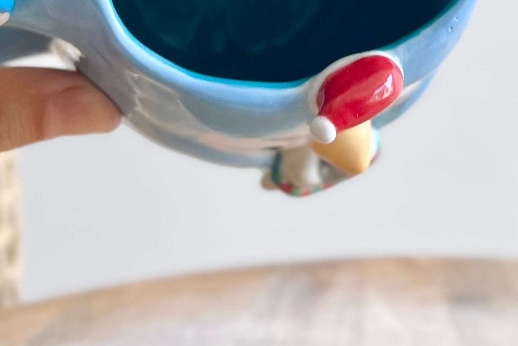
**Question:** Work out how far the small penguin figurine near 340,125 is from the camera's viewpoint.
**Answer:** 13 inches.

